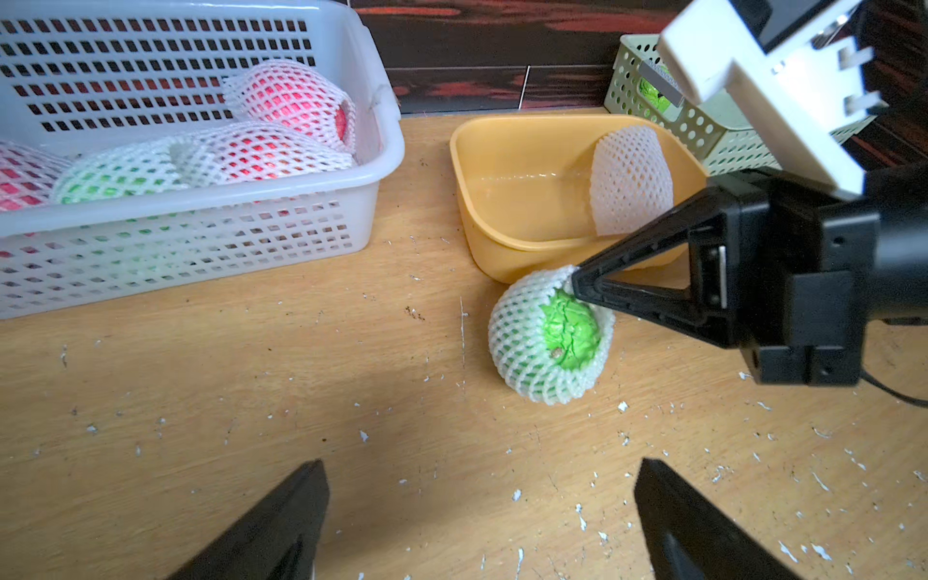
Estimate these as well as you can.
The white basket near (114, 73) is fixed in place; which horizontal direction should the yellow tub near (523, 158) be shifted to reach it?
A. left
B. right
A.
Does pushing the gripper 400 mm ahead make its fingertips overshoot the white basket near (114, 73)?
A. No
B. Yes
B.
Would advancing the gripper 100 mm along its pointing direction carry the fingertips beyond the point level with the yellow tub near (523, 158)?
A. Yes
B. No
B.
